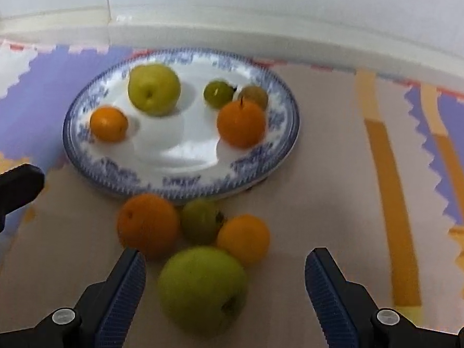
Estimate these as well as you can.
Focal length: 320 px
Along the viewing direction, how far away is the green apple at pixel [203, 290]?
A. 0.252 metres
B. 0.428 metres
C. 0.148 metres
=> C.
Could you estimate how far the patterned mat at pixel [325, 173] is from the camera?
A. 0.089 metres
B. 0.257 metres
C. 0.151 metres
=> B.
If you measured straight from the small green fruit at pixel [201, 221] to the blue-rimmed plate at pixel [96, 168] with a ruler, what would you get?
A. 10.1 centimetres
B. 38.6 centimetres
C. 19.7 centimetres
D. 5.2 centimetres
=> A.
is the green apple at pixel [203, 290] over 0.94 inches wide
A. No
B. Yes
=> B.
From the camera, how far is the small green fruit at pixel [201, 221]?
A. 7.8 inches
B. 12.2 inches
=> A.
